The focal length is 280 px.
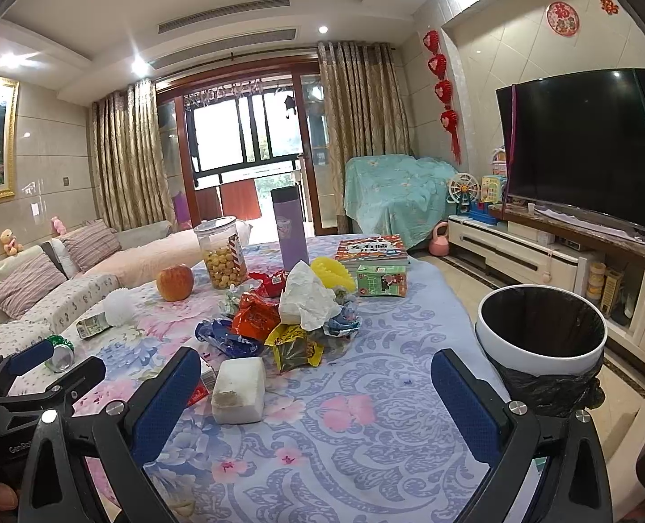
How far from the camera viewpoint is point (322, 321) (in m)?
0.29

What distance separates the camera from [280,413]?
0.23 m

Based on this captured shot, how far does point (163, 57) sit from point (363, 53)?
186.7cm

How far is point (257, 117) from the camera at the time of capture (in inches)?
132.58

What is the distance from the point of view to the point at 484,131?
156.0 cm

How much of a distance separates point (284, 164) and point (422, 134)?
1965 mm

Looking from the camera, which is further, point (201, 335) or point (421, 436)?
point (201, 335)

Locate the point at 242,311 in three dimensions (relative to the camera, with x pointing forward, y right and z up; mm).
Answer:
(346, -103, -65)

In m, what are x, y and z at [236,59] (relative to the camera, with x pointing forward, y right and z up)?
(2.074, -0.821, 1.985)

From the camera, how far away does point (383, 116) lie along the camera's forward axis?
243.3 centimetres

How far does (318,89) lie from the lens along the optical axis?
2.44 metres

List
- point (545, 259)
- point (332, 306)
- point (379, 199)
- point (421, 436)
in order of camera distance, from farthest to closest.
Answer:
point (379, 199), point (545, 259), point (332, 306), point (421, 436)

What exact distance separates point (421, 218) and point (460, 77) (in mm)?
1158

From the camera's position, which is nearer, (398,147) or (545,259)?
(545,259)

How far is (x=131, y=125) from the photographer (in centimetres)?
194.8

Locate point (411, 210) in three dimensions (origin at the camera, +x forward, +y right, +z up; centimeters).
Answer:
(185.3, 62.3, 35.7)

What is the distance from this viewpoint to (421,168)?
2006 mm

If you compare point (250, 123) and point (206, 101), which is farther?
point (250, 123)

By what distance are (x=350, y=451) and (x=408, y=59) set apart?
9.798 feet

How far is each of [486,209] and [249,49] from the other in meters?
2.42

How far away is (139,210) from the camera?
223.2cm

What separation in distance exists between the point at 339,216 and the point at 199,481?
2.62 meters

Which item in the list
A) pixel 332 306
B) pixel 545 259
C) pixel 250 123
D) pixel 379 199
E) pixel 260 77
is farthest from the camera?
pixel 250 123
